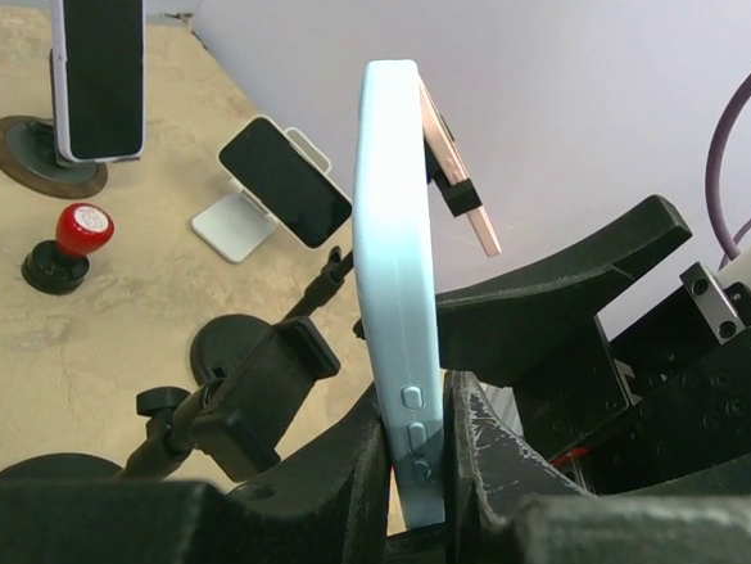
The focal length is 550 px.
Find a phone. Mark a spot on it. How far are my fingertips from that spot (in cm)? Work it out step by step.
Where the fingertips would meet: at (431, 384), depth ≈ 14.8 cm
Phone: at (98, 5), depth ≈ 42.8 cm
Ahead = object depth − fingertip depth = 42.8 − 14.8 = 28.0 cm
Right of the fingertips ≈ -27.7 cm
Down from the fingertips ≈ -24.8 cm
Distance = √(ahead² + right² + down²) = √(28.0² + (-27.7)² + (-24.8)²) = 46.5 cm
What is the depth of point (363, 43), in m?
0.801
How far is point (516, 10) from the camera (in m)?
0.727
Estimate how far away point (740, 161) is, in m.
0.715
